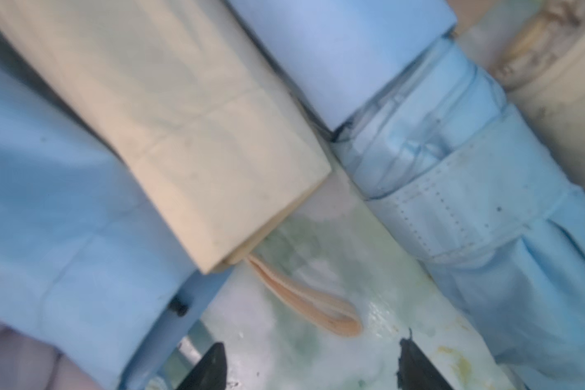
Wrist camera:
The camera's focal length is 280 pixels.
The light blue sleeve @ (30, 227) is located 0.087 meters from the end effector's fingertips.
